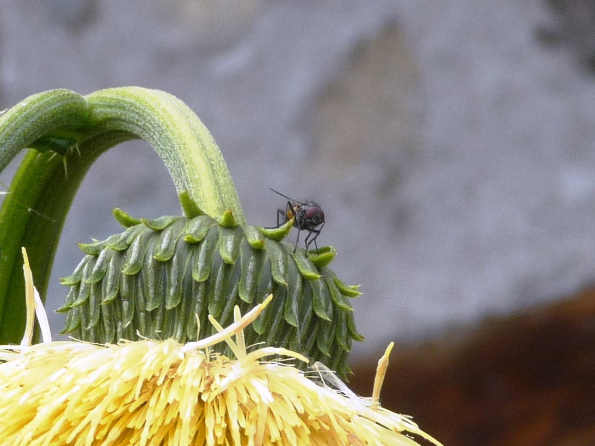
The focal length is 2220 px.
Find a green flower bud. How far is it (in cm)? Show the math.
Location: (209, 286)
Edges: (67, 277), (357, 294)
Apparent size = √((357 - 67)² + (294 - 277)²) = 290 px
Physical size ≈ 2.4 cm
Depth = focal length × physical size / apparent size = 2220 × 2.4 / 290 = 18.4 cm
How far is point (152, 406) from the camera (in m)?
0.173
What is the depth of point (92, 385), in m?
0.176
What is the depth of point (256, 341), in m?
0.183
